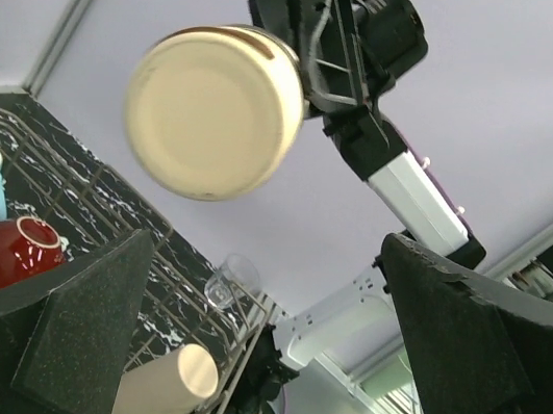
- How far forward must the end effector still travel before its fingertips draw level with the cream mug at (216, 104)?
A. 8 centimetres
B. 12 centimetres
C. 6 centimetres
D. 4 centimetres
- D
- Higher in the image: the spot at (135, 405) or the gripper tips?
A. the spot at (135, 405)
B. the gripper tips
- B
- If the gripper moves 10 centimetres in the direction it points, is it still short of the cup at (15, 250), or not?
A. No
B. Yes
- B
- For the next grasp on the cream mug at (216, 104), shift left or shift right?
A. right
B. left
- B
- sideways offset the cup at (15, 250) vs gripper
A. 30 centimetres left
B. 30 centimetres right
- A
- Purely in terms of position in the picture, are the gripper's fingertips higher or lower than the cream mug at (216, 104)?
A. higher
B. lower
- B
